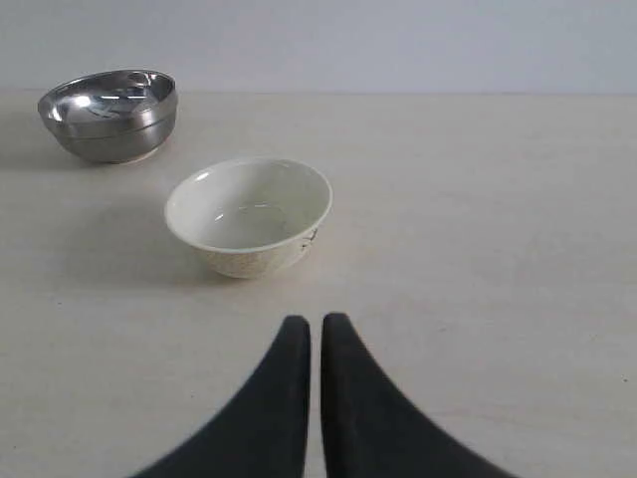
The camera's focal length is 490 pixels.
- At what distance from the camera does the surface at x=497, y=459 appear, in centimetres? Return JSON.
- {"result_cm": 25.9}
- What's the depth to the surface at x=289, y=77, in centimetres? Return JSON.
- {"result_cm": 66.4}
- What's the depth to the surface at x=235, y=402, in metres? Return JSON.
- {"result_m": 0.079}
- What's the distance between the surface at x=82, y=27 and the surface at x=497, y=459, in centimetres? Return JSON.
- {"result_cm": 69.0}
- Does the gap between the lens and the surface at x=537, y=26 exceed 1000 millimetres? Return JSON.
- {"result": false}
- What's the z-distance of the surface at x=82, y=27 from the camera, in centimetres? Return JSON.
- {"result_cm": 66.3}
